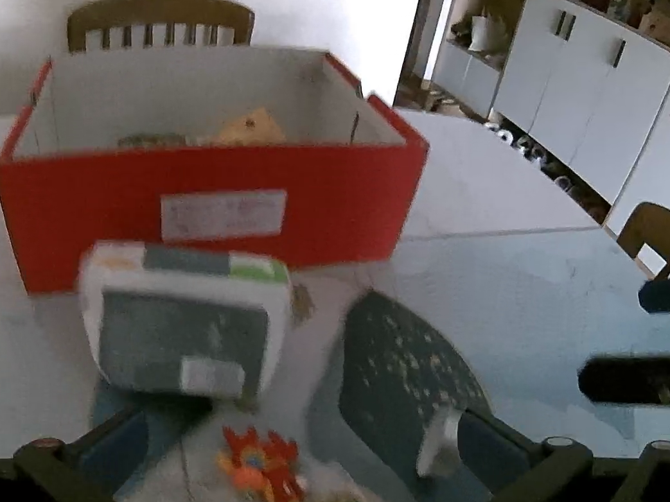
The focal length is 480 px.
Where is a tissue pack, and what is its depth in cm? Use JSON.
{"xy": [187, 328], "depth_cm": 24.7}
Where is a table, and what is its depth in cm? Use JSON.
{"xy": [534, 268], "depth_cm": 41.5}
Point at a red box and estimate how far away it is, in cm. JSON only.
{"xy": [207, 203], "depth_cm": 29.1}
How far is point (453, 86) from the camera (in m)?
2.745
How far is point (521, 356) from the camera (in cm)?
33.1
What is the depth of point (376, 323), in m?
0.333
